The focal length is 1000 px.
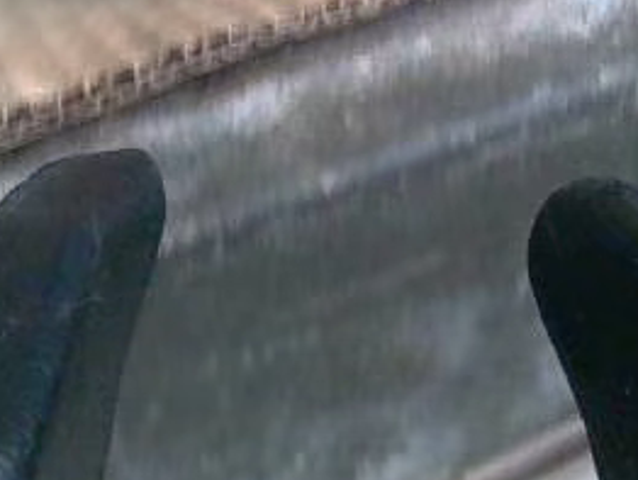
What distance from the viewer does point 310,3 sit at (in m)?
0.16

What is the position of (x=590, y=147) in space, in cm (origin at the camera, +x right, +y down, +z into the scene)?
(4.3, -1.5, 15.9)

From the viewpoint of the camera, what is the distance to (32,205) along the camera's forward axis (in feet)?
0.29

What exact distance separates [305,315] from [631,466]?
7.3cm

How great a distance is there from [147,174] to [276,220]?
0.132 ft

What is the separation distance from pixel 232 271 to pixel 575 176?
5.8cm

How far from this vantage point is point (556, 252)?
0.334ft

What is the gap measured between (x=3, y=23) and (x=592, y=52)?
0.11 meters

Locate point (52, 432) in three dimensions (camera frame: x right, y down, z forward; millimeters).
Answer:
(-17, 12, 63)

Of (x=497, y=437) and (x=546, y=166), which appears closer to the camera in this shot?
(x=546, y=166)

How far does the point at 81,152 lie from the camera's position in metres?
0.15

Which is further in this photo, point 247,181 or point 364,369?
point 364,369

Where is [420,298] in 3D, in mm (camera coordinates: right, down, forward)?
(16, 9, 161)

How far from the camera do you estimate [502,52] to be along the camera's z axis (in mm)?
161

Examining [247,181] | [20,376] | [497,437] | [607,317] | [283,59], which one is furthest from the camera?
[497,437]

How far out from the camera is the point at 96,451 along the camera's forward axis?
0.08 metres

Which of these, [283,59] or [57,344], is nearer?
[57,344]

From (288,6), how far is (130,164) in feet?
0.23

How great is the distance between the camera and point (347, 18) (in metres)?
0.16

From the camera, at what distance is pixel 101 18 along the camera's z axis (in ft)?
0.57

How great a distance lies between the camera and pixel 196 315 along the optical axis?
144 millimetres

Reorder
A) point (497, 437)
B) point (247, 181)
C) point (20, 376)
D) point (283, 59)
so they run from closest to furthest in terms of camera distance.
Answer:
point (20, 376) → point (247, 181) → point (283, 59) → point (497, 437)
